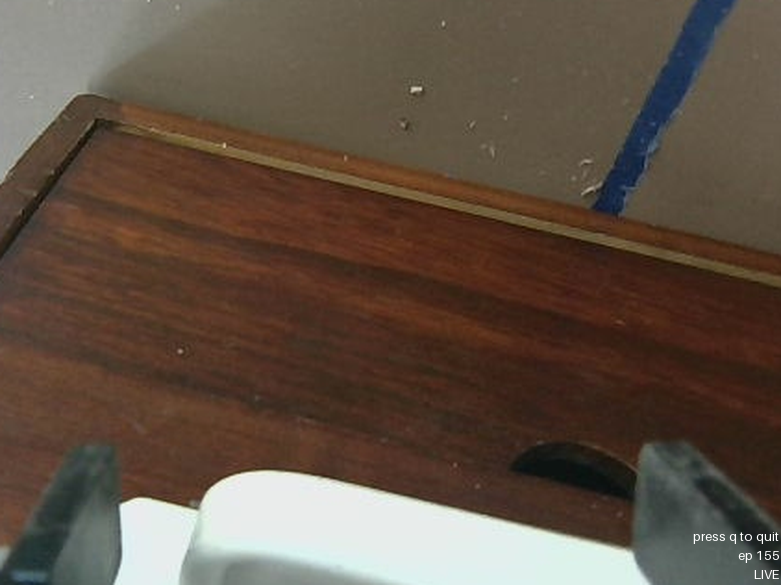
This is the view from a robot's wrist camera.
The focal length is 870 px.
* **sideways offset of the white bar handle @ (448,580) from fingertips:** 1.7 centimeters to the right
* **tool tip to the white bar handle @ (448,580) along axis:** 2.1 centimeters
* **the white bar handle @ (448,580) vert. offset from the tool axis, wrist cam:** 4.1 centimeters down
